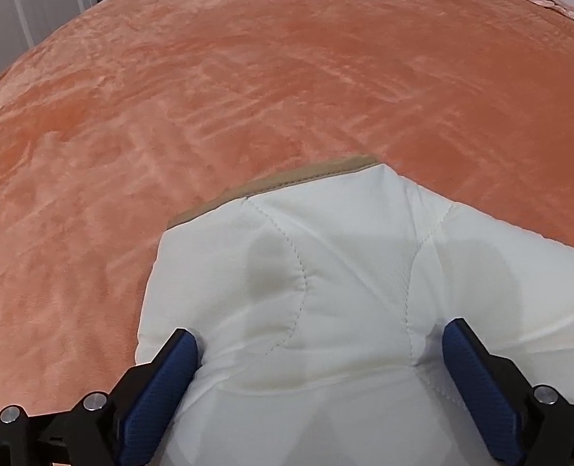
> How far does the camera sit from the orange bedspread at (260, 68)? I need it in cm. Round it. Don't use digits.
twenty-nine centimetres
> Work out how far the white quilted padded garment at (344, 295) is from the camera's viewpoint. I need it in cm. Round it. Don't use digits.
ten centimetres
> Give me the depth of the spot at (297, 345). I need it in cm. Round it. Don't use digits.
ten centimetres
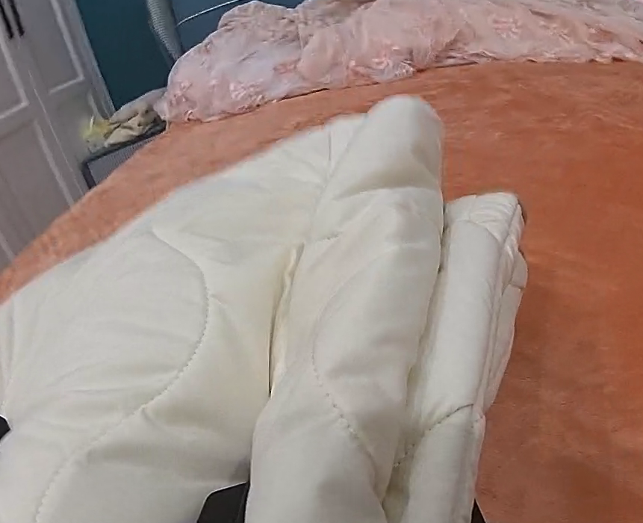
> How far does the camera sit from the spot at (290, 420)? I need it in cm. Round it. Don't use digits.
nine centimetres
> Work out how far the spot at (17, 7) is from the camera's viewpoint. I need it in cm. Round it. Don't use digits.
one hundred twenty-five centimetres
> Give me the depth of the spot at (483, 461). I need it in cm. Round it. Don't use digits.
seventeen centimetres
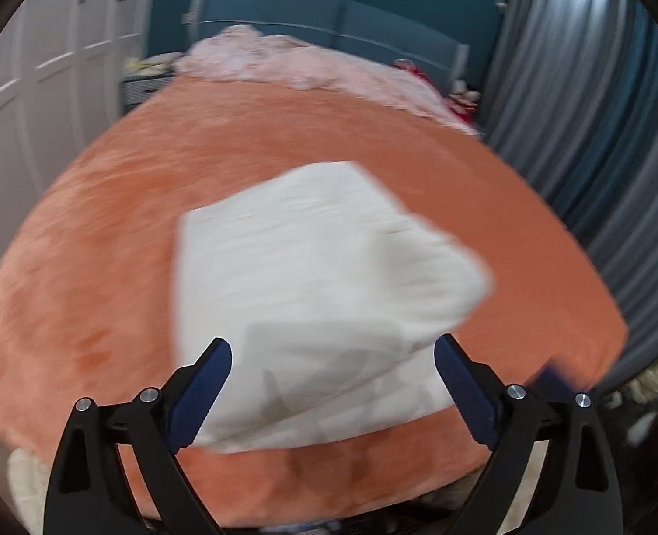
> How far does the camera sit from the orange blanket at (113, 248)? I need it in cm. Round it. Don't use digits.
twenty-nine centimetres
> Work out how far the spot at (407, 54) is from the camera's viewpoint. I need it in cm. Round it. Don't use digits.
one hundred thirty-four centimetres
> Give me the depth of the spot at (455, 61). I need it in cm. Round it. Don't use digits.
one hundred forty centimetres
